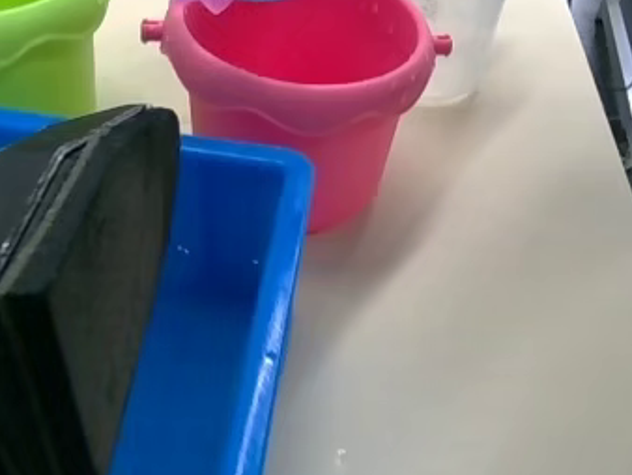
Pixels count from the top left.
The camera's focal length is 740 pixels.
Operator: In this picture, how far from the camera is point column 380, row 115? (in mm)
Robot: around 284 mm
Operator: What depth would a depth sensor at the camera report for point column 60, row 2? (in mm)
Robot: around 279 mm
Operator: Find the depth of point column 425, row 262. (in mm)
Robot: around 333 mm
Operator: I'd like the distance from the camera to point column 122, row 395. (in mm)
Robot: around 81 mm
